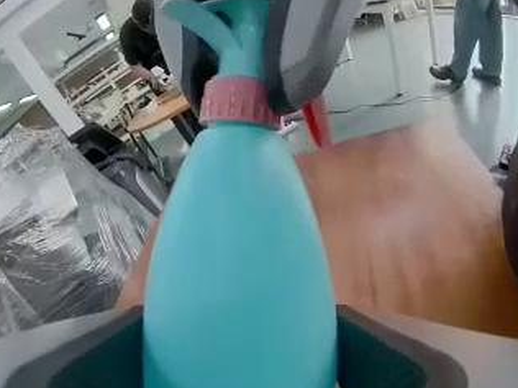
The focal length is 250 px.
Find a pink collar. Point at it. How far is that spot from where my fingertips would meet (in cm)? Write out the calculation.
Where the fingertips would meet: pixel (258, 300), depth ≈ 11.0 cm
Pink collar: pixel (240, 99), depth ≈ 7.3 cm
Ahead = object depth - fingertip depth = 7.3 - 11.0 = -3.7 cm
Right of the fingertips ≈ -0.8 cm
Down from the fingertips ≈ -8.0 cm
Straight-line distance = sqrt(ahead^2 + right^2 + down^2) = sqrt((-3.7)^2 + (-0.8)^2 + (-8.0)^2) = 8.9 cm
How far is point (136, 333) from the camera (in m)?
0.065
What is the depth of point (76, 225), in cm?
49.1
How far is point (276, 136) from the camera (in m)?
0.078
